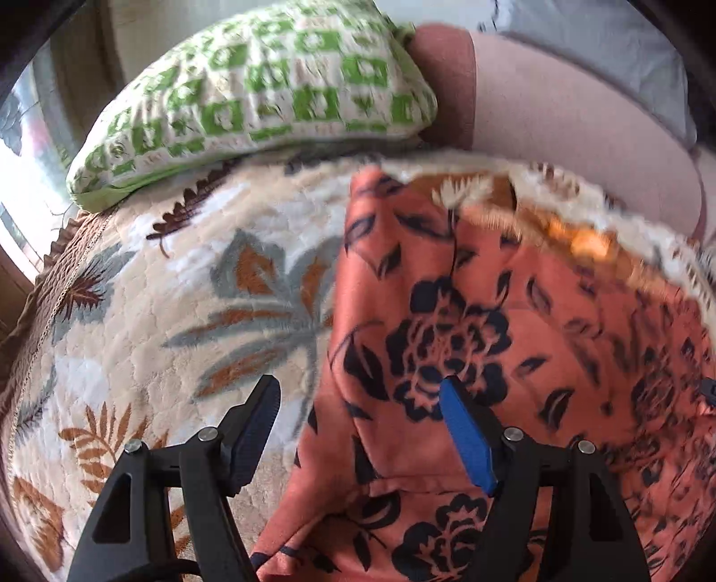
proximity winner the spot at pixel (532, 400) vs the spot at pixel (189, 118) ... the spot at pixel (532, 400)
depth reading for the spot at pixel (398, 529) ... 3.7 in
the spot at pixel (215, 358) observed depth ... 6.0 in
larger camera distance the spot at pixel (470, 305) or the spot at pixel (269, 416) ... the spot at pixel (470, 305)
